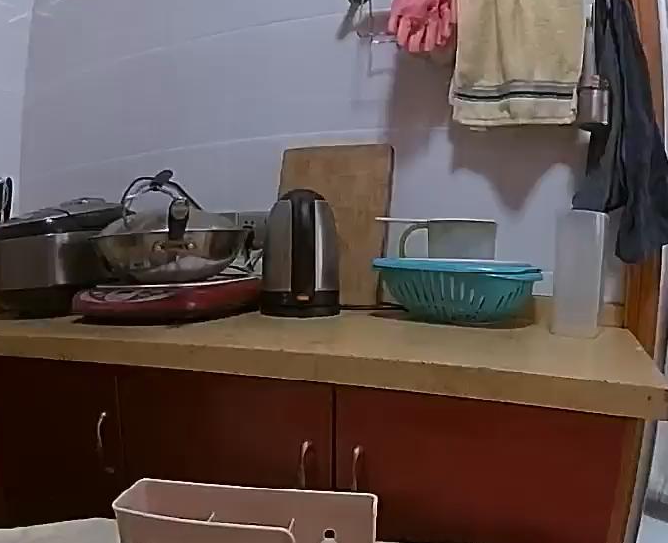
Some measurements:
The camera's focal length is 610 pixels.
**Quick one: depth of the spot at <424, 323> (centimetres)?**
101.4 centimetres

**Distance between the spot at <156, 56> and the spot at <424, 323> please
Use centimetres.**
105.6 centimetres

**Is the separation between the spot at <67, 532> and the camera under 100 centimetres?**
yes

